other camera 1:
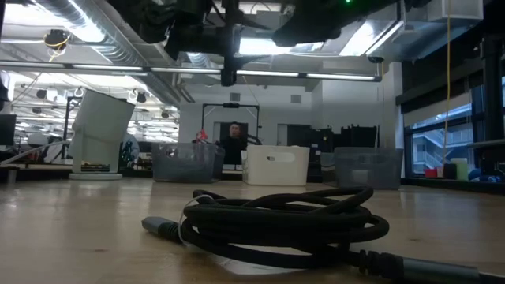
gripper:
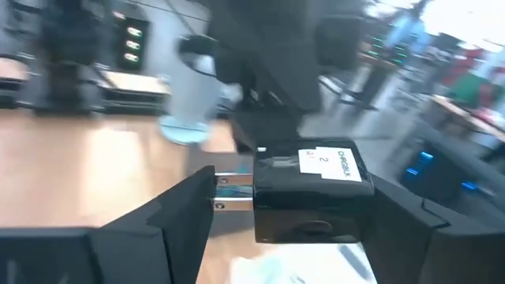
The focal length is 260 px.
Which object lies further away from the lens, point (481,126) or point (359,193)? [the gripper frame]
point (481,126)

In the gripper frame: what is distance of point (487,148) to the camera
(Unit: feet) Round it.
8

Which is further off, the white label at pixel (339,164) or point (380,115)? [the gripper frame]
point (380,115)

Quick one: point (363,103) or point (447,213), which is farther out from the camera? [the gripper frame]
point (363,103)

